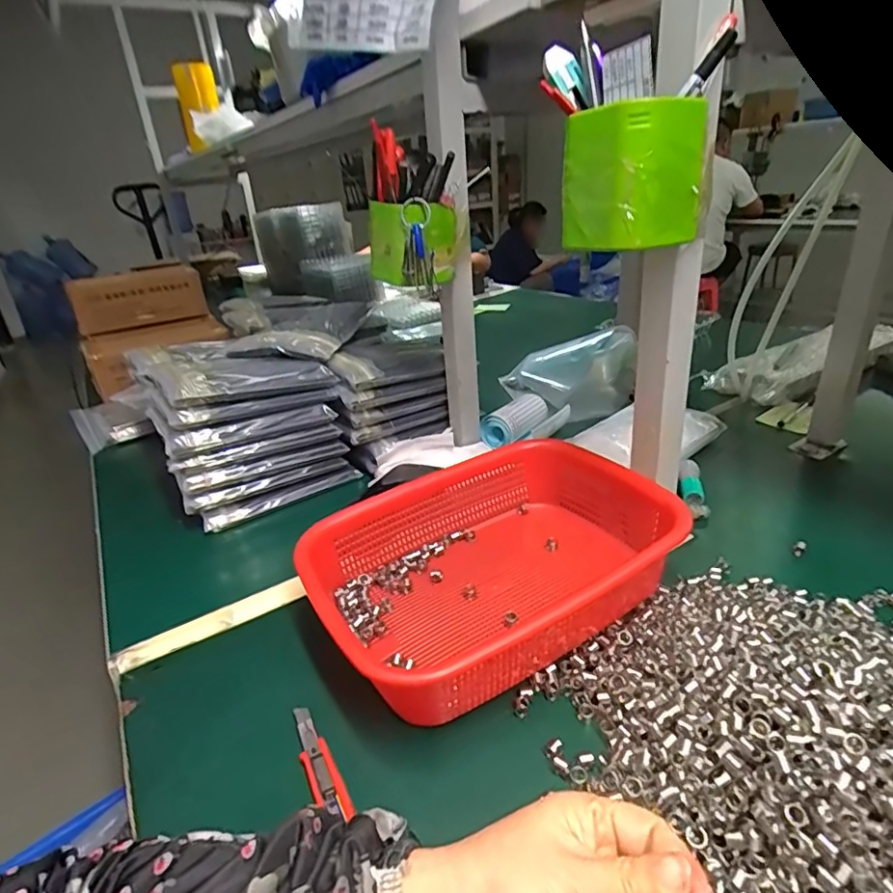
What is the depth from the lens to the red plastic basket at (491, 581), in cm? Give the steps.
Opposite edges: (346, 659), (676, 494)
Physical size across the view ≈ 30.4 cm
Apparent size = √((676 − 346)² + (659 − 494)²) = 369 px
Focal length ≈ 550 px
Distance = focal length × physical size ÷ apparent size = 550 × 30.4 ÷ 369 = 45.3 cm
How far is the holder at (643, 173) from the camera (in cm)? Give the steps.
Opposite edges: (634, 99), (634, 251)
Physical size across the view ≈ 9.8 cm
Apparent size = 251 − 99 = 152 px
Distance = focal length × physical size ÷ apparent size = 550 × 9.8 ÷ 152 = 35.5 cm
